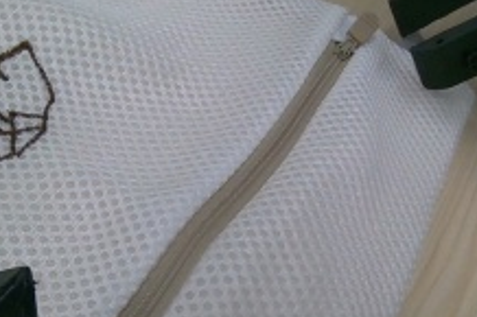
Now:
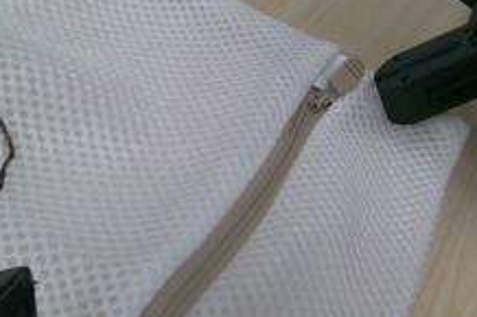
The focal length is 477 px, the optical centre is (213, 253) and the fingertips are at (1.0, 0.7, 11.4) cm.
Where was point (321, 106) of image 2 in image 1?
[346, 53]
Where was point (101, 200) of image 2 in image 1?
[135, 140]
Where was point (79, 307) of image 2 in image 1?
[120, 231]
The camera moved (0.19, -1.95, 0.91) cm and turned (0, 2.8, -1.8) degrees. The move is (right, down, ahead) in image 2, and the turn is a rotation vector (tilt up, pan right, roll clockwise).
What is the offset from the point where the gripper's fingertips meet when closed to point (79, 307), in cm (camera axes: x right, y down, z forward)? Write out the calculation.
Match in image 1: (120, 231)
Lens distortion: small
Without the rotation = (120, 231) rotated by (0, -2.8, 1.8) degrees = (96, 227)
Shift in y = 227 − 307 = -80 px
Pixels from centre = 227 − 253 = -26 px
Depth = (focal length × move down − pixels from centre × move ahead) ÷ shift = (477 × (-1.95) − (-26) × 0.91) ÷ (-80) = (-930.15 − (-23.66)) ÷ (-80) = -906.49 ÷ (-80) = 11.3 cm
Right of the camera = (x − centre x) × depth ÷ focal length = (79 − 213) × 11.3 ÷ 477 = -3.2 cm
Down from the camera = (y − centre y) × depth ÷ focal length = (307 − 253) × 11.3 ÷ 477 = 1.3 cm
Offset = (right, down, depth) − fingertips = (-3.2, 1.3, 11.3) − (1.0, 0.7, 11.4) = (-4.2, 0.6, -0.1) cm
Between the fingers? maybe
